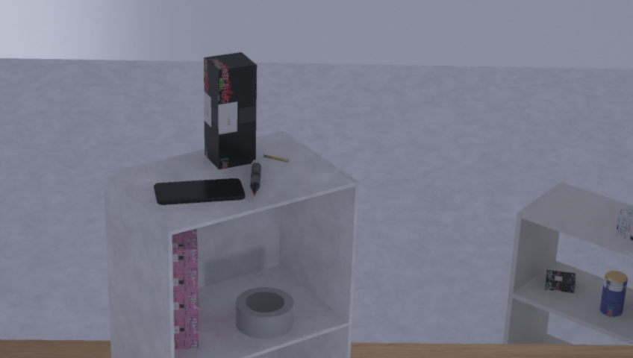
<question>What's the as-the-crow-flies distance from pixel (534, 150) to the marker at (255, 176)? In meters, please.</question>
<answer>3.95 m</answer>
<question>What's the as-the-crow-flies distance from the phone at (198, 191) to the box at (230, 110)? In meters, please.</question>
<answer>0.17 m</answer>
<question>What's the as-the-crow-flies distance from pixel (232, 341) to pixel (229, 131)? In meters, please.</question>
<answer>0.40 m</answer>
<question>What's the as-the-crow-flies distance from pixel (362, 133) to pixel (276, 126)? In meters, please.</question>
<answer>0.41 m</answer>
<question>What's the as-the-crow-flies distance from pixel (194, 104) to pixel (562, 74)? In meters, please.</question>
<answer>1.97 m</answer>
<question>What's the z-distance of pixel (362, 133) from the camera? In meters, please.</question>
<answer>6.36 m</answer>
